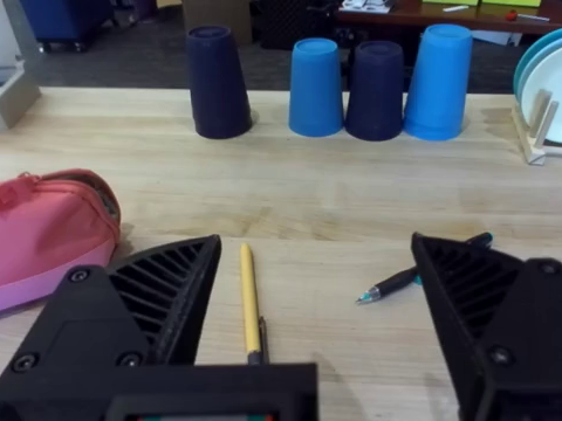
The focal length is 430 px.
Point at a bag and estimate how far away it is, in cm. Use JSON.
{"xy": [26, 227], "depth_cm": 31.6}
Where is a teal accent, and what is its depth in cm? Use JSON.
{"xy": [559, 34], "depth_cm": 48.5}
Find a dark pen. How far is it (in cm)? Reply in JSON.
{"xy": [388, 287], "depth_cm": 34.8}
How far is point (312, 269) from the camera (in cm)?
37.4
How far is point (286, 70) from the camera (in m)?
2.875
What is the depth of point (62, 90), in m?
0.655
